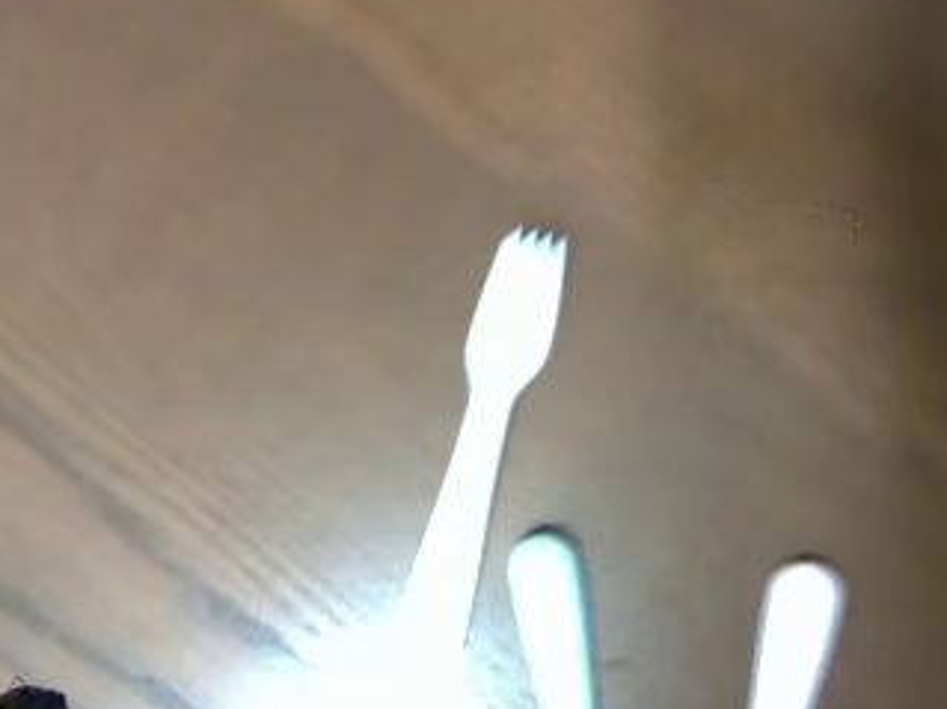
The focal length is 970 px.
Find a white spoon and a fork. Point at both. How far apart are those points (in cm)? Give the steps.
White spoon: pixel (803, 597), depth: about 34.1 cm
Fork: pixel (515, 324), depth: about 34.6 cm
Gap across the image: about 14.1 cm
Depth gap = 34.6 - 34.1 = 0.5 cm
Total distance = sqrt(gap across the image^2 + depth gap^2) = sqrt(14.1^2 + 0.5^2) = 14.1 cm
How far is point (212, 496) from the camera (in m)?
0.357
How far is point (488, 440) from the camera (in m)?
0.348
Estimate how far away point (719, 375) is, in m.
0.345
